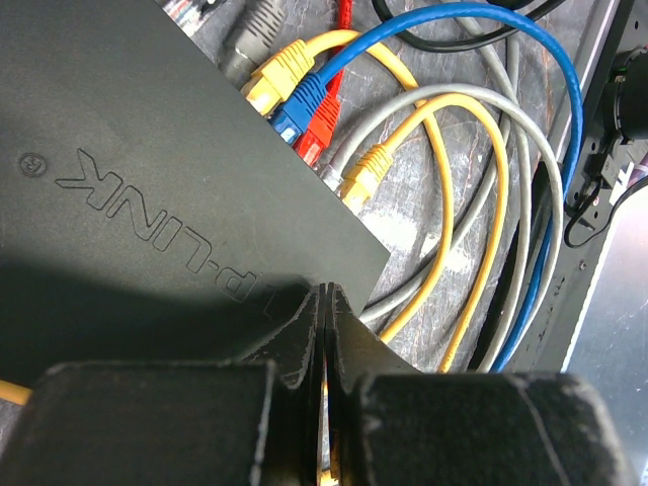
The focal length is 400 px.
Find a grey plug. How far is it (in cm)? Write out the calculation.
Location: (258, 36)
Edge pixels: (233, 29), (270, 49)
Span in the image = sqrt((270 - 233)^2 + (49 - 29)^2) = 42 px
Actual span: about 1.5 cm
Depth = focal length * actual span / span in the image = 400 * 1.5 / 42 = 14.3 cm
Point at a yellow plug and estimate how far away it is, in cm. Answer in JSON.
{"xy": [272, 78], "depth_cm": 13.8}
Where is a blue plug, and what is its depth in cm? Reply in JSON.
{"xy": [300, 106], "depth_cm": 14.5}
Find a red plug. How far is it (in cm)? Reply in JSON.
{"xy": [319, 127], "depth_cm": 15.3}
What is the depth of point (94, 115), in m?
0.098
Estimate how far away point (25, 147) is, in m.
0.091
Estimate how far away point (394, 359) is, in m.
0.083
